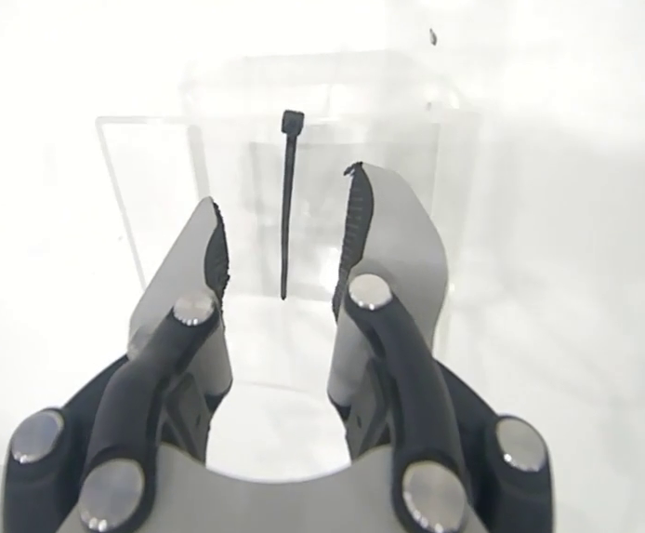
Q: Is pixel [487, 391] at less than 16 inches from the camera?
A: Yep.
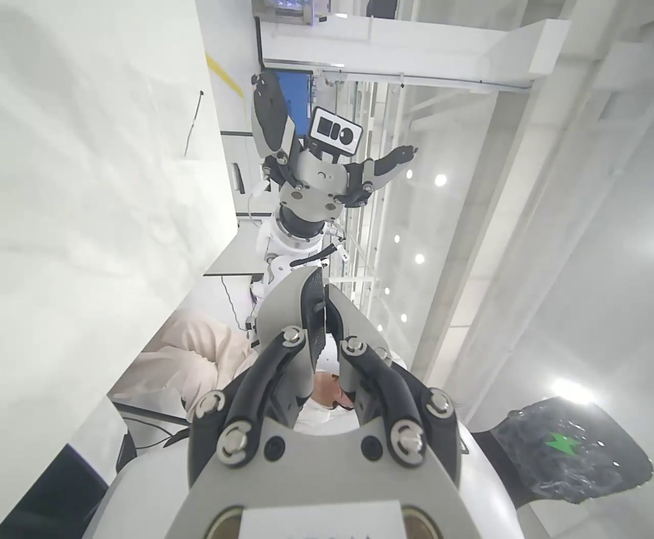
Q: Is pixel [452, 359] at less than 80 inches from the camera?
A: Nope.
